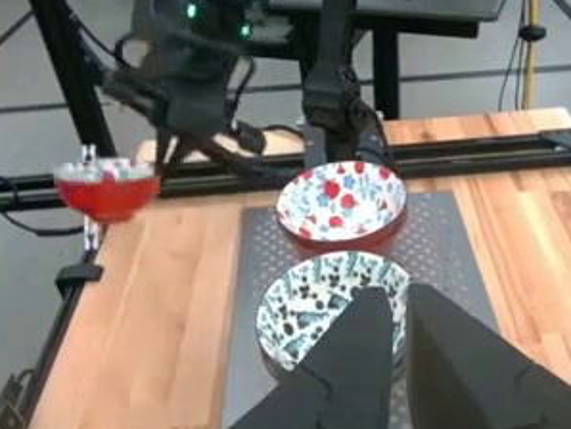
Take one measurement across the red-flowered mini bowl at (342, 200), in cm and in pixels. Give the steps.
Actual size ≈ 12.0 cm
Opposite edges: (276, 205), (405, 205)
Size in pixels = 405 - 276 = 129 px
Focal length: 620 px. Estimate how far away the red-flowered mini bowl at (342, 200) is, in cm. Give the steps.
Depth = focal length · actual size / size in pixels = 620 · 12.0 / 129 = 57.7 cm
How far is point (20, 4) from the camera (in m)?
4.306
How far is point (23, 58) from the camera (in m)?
3.609
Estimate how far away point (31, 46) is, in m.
3.733
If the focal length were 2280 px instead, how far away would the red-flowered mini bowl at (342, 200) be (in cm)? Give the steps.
Depth = focal length · actual size / size in pixels = 2280 · 12.0 / 129 = 212.1 cm
